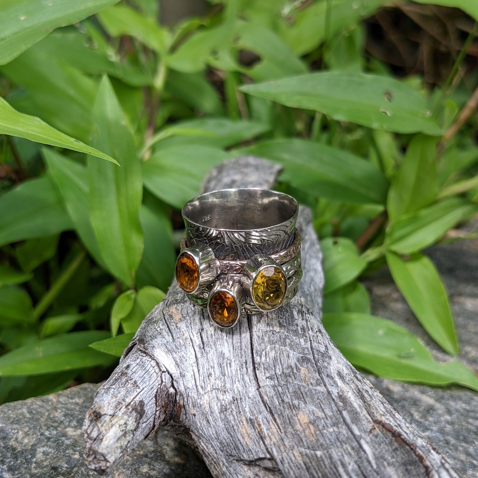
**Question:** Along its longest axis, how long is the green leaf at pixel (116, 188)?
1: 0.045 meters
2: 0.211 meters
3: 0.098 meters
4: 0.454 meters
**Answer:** 1

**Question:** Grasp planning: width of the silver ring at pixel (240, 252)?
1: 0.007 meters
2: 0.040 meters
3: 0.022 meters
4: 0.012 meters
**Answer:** 3

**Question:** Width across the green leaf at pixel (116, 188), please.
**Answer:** 0.012 meters

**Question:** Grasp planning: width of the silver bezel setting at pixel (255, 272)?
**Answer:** 0.008 meters

